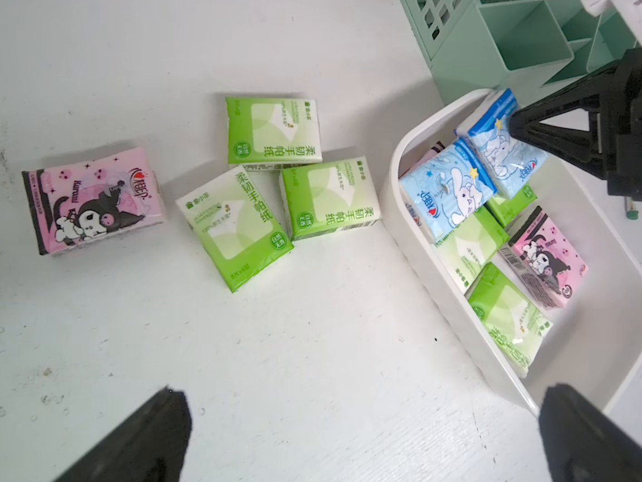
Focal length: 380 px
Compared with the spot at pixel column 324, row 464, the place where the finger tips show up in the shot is higher.
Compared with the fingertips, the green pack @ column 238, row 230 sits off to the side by 93 mm left.
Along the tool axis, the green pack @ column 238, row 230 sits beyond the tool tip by 168 mm.
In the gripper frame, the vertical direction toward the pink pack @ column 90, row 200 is down.
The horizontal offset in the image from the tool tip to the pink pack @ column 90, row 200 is 184 mm left.
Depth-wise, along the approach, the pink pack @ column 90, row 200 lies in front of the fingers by 158 mm.
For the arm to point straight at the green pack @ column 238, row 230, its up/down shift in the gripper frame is 58 mm down.
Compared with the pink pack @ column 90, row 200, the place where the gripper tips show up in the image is lower.
